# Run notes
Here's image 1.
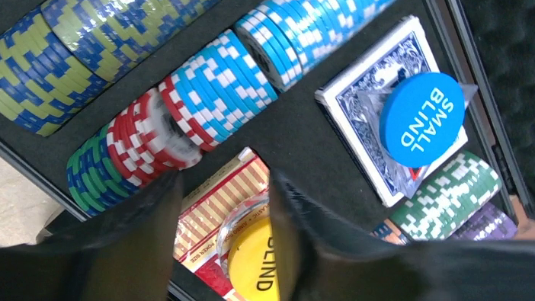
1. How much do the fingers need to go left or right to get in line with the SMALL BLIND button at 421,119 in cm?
Right by 9.7 cm.
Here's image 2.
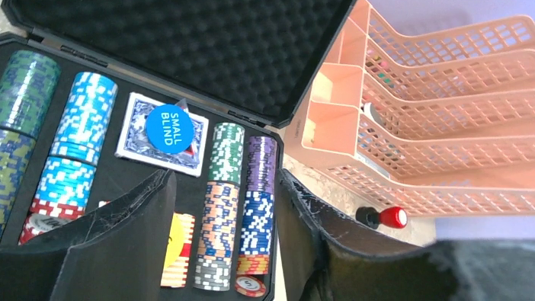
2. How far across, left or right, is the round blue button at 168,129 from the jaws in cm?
Left by 6.2 cm.
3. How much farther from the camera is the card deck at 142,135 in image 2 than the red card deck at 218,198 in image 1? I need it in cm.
15.4 cm.
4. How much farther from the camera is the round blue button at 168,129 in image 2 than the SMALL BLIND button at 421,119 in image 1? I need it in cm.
15.6 cm.
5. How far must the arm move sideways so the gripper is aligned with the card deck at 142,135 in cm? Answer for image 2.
Left by 8.7 cm.
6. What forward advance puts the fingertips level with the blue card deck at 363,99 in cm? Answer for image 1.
About 3.6 cm.
